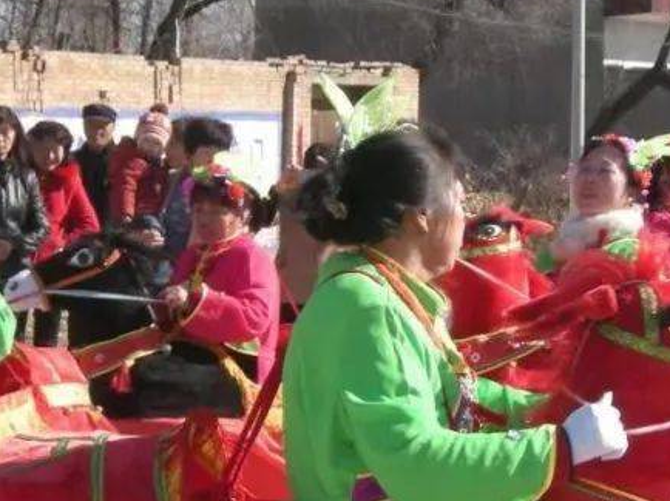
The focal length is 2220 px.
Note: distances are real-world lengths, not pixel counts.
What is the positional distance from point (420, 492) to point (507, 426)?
65 cm

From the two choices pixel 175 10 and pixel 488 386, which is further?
pixel 175 10

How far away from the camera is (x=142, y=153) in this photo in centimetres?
1195

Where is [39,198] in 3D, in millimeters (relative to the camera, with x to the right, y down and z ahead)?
(-1468, -260, 11100)

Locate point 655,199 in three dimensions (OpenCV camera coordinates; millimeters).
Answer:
(1406, -224, 9678)

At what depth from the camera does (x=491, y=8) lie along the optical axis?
35.3m

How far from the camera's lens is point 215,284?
7.34 metres

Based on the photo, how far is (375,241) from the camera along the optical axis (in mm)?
4076

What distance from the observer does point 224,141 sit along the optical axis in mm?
8105

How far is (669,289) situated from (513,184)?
31067 mm

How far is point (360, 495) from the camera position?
409 cm

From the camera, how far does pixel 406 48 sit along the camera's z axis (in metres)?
36.4

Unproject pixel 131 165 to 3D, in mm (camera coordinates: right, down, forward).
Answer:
(-1096, -458, 12049)

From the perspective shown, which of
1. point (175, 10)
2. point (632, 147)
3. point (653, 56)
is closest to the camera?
point (632, 147)

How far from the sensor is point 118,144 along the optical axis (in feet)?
40.5

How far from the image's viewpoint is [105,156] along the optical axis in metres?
12.7

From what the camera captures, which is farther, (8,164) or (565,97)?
(565,97)

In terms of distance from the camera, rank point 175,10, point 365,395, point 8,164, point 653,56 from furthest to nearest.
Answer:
point 653,56, point 175,10, point 8,164, point 365,395

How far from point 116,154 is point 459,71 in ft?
82.4

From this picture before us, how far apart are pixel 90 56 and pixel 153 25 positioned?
337 inches

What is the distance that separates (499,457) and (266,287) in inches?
144

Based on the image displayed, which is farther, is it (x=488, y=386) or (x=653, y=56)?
(x=653, y=56)

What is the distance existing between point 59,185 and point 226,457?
7.24 metres
